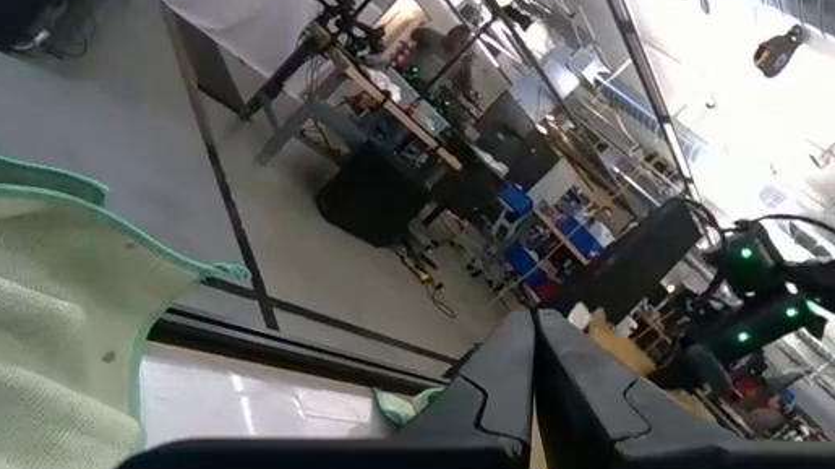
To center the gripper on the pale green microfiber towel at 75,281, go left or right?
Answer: left
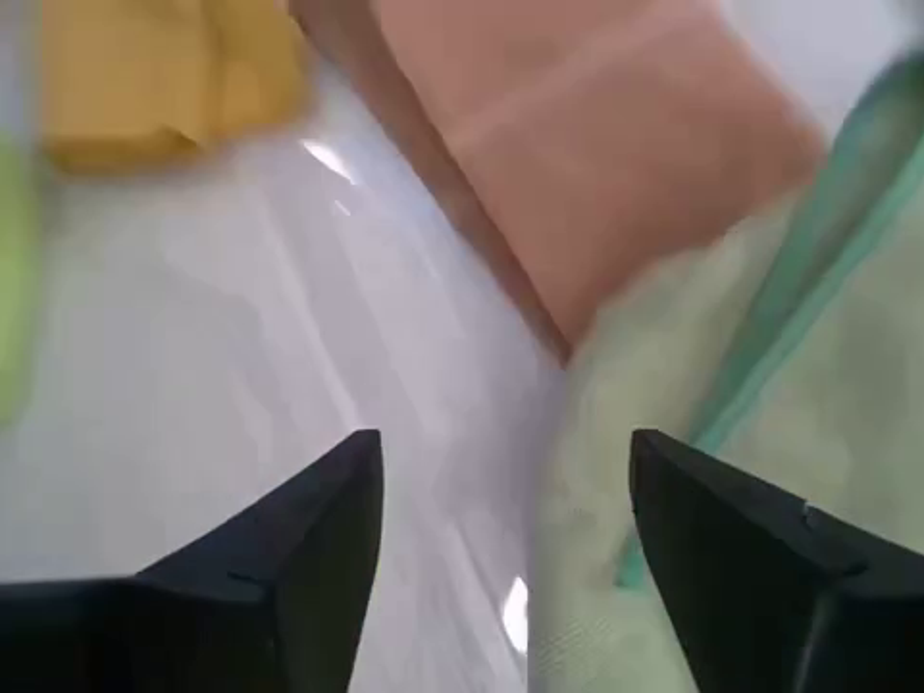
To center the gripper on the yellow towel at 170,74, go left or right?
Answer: left
